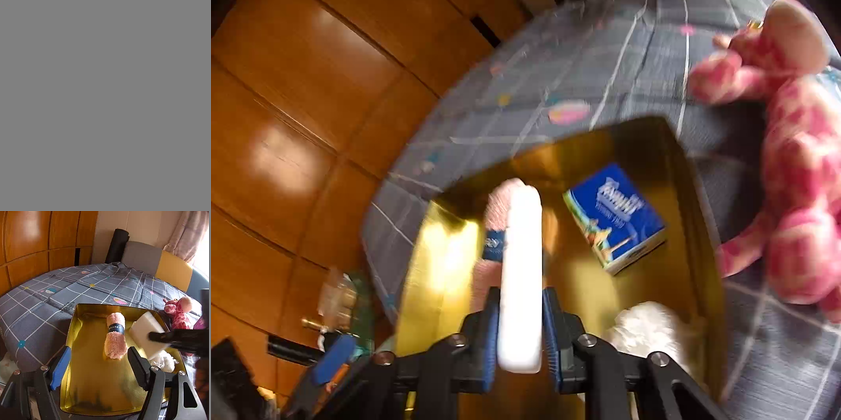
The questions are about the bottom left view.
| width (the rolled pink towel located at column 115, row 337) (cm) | 4.6 |
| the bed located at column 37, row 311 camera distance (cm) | 31.8 |
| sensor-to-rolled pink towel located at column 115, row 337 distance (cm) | 22.9 |
